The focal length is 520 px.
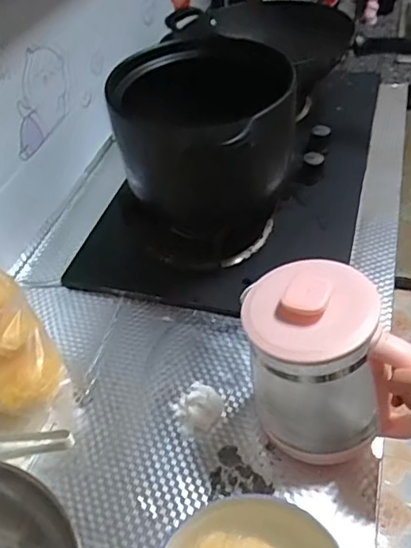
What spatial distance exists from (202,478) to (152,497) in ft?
0.20

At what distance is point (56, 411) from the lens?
0.68 meters

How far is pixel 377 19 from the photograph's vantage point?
1464 millimetres

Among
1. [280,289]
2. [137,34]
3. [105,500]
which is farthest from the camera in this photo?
[137,34]

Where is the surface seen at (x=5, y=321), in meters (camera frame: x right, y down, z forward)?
(-0.234, 0.056, 0.620)

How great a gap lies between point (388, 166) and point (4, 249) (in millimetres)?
707

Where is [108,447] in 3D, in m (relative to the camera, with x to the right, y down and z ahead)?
(-0.118, 0.212, 0.634)

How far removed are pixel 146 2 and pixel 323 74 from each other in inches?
16.88

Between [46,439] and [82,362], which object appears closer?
[46,439]

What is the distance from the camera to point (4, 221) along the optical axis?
807mm

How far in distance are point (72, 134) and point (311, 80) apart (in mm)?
562

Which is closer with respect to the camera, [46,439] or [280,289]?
[280,289]

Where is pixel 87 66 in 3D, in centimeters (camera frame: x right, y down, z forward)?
(-21.9, -38.8, 99.2)

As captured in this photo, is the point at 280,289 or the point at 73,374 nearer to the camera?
the point at 280,289

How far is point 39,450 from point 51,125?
0.55 m

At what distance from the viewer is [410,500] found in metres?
1.27

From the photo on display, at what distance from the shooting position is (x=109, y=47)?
1.04 meters

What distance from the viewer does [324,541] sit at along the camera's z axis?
18.22 inches

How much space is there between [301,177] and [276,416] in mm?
501

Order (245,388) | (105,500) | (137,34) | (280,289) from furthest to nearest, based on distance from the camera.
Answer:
(137,34), (245,388), (105,500), (280,289)

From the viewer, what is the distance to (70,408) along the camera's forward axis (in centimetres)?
67.9

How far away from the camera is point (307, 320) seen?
0.47m

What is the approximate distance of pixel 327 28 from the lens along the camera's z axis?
1097mm
